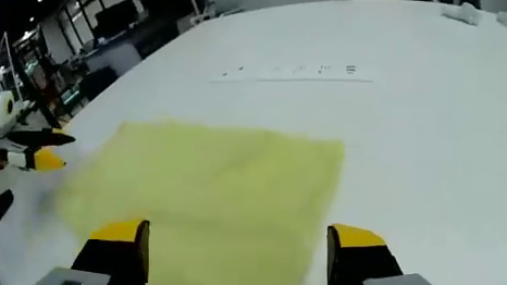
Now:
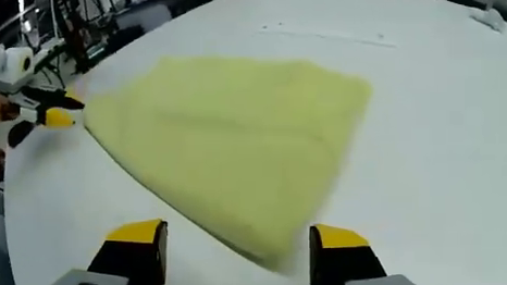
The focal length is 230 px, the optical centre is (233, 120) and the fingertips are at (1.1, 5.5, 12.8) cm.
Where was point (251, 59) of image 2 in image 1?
[211, 123]
